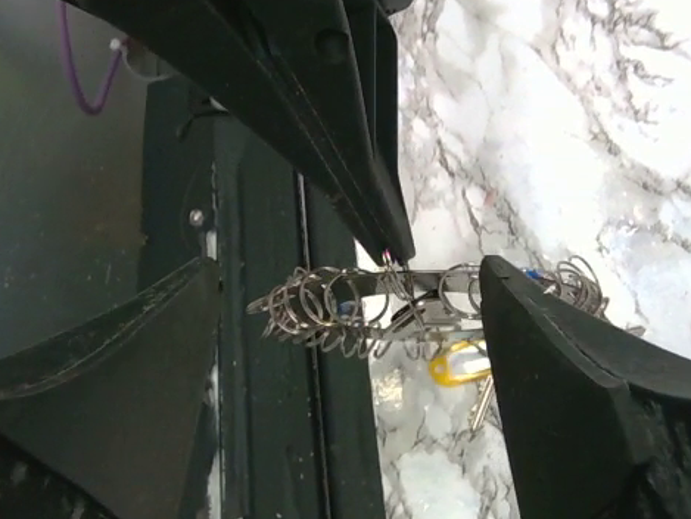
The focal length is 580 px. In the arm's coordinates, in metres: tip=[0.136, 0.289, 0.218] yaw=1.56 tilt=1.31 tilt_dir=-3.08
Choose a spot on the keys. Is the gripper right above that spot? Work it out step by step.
Keys: at (458, 363)
Going straight down, the gripper lands at: (456, 372)
Offset right in the picture ≈ 0.002 m
Offset up in the picture ≈ 0.005 m
Picture right, in the arm's axes = (cos(yaw), sin(yaw)) = (cos(1.56), sin(1.56)) = (0.011, 1.000)
Picture up, in the arm's axes = (-sin(yaw), cos(yaw)) = (-1.000, 0.011)
Move = offset right · picture right + offset up · picture up = 0.002 · (0.011, 1.000) + 0.005 · (-1.000, 0.011) = (-0.005, 0.002) m
Target = tip + move = (0.136, 0.289) + (-0.005, 0.002) = (0.131, 0.291) m
Distance to move = √((-0.005)² + 0.002²) = 0.005 m
Lined up (within 0.02 m)? 0.005 < 0.02, so yes
